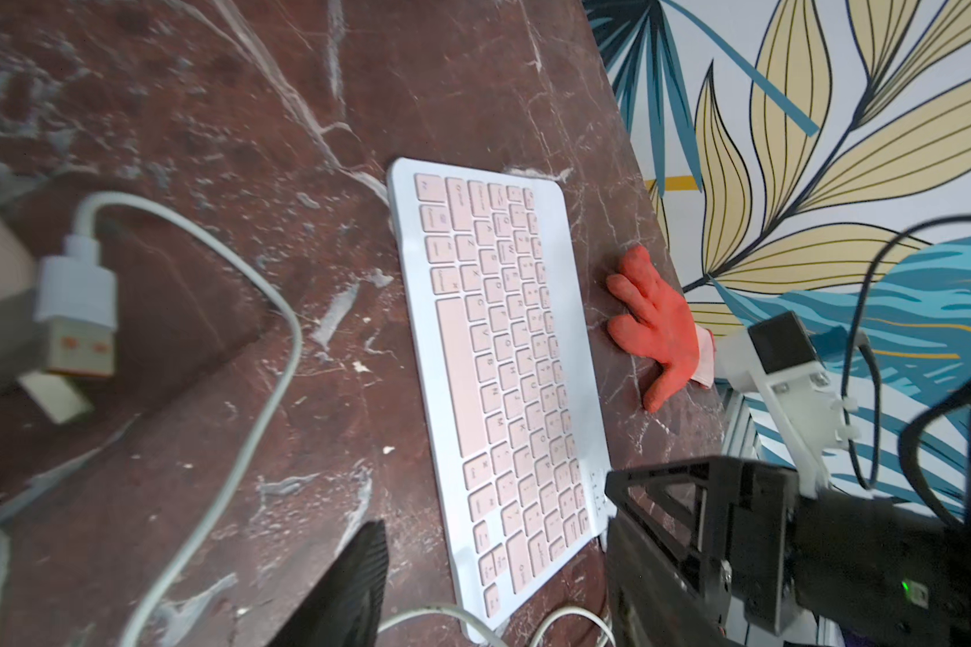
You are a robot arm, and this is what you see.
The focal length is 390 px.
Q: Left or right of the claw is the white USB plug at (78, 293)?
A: I'm going with left.
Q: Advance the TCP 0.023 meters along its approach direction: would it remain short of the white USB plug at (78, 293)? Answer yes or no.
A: yes
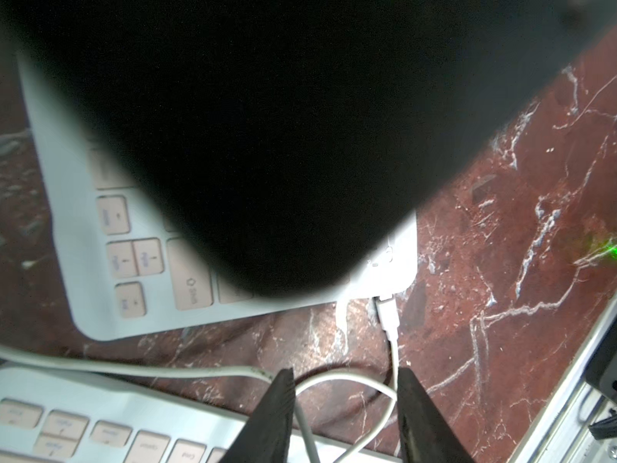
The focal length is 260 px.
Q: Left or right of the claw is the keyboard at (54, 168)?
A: I'm going with left.
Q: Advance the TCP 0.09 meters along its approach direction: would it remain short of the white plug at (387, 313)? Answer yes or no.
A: no
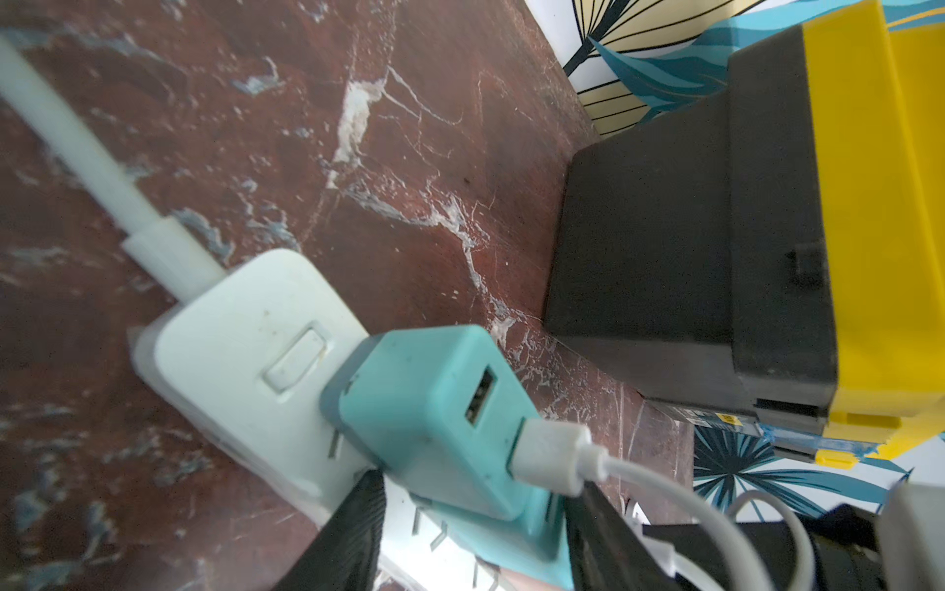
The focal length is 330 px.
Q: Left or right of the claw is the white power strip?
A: I'm going with left.
